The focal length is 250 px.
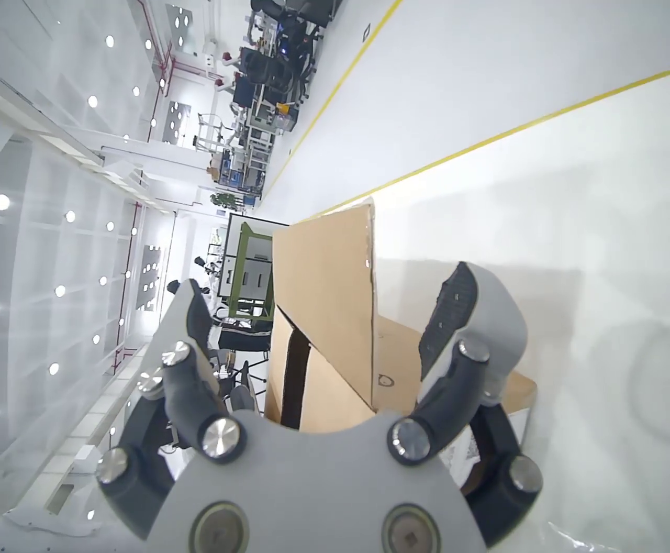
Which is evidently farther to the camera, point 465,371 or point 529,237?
point 529,237

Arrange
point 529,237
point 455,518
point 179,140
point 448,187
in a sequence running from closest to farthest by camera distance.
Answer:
point 455,518, point 529,237, point 448,187, point 179,140

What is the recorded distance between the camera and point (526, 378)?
0.658ft

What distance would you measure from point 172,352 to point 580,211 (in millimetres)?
278

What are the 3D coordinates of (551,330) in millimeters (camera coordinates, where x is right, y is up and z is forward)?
(182, -50, 189)

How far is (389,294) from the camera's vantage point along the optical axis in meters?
0.408

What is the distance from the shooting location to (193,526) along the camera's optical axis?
0.042m

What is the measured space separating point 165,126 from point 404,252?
7.783m

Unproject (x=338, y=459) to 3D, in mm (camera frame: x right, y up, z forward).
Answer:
(2, -41, 52)

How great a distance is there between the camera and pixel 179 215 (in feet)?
21.372

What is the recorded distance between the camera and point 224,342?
324.7 cm

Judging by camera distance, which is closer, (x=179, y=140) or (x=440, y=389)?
(x=440, y=389)

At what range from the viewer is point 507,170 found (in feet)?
0.788

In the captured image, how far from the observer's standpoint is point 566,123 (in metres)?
0.191

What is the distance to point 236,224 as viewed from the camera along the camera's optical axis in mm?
2022

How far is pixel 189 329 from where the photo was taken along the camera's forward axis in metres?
0.093

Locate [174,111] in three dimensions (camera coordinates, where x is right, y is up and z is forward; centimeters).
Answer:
(-380.7, 391.6, 594.1)

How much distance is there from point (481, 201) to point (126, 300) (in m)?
7.867

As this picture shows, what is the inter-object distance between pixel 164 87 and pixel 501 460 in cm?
837.2

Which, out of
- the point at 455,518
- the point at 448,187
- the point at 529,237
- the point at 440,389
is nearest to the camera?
the point at 455,518

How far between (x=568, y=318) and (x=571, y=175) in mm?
116

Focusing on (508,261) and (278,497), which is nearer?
(278,497)
